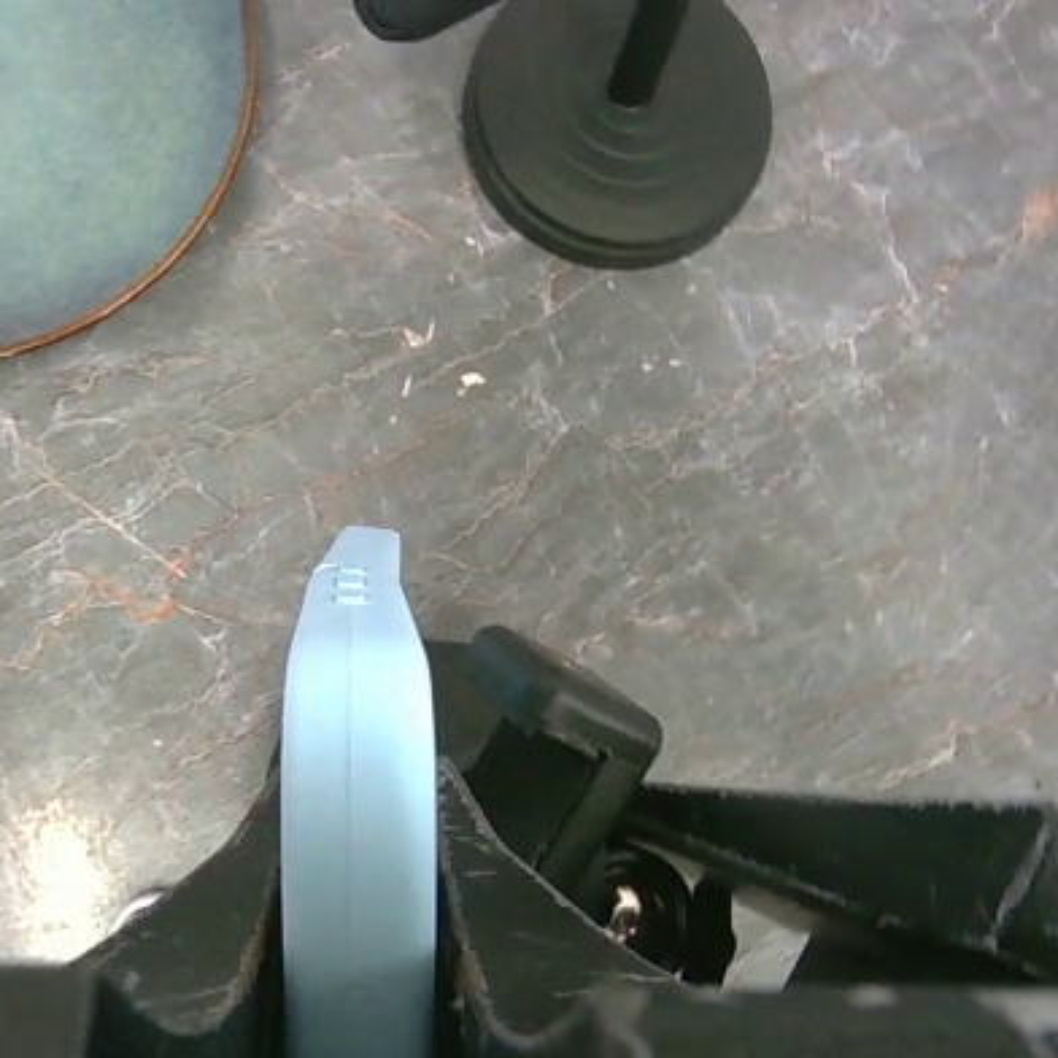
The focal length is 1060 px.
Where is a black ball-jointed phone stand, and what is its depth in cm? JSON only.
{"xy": [616, 114], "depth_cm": 36.7}
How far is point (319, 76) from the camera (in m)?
0.379
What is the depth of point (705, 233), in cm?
37.8
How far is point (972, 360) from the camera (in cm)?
39.2
